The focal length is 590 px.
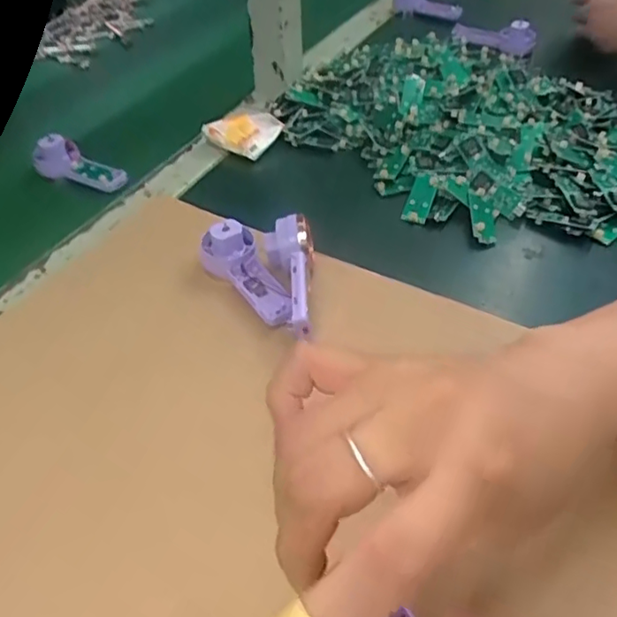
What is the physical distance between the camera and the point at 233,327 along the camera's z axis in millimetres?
385

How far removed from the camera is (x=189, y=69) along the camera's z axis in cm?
71.0

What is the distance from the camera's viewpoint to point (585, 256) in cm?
43.0

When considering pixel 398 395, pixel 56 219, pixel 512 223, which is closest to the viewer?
pixel 398 395

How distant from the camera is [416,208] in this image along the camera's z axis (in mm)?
471

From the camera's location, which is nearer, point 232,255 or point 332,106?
point 232,255

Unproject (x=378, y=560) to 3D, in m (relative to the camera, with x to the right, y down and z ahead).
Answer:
(0.016, 0.059, 0.139)

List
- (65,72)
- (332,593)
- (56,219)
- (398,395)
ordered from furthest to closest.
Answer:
(65,72) > (56,219) > (398,395) > (332,593)

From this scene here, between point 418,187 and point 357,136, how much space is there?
93 millimetres

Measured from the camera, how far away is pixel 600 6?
2.200ft

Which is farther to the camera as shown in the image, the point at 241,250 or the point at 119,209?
the point at 119,209

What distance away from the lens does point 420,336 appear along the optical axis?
37.9 centimetres

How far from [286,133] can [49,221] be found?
0.730ft

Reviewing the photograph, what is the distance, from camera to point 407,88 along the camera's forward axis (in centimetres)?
53.7

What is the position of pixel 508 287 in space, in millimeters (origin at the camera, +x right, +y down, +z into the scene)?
(138, -14, 410)

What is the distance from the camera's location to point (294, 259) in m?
0.39

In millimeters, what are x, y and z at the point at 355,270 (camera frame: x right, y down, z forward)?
(33, -27, 420)

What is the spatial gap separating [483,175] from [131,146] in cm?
47.3

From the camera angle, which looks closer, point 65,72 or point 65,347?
point 65,347

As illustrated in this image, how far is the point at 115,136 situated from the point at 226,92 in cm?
15.3

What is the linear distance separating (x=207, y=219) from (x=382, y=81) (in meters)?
0.23

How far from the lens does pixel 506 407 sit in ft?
0.60
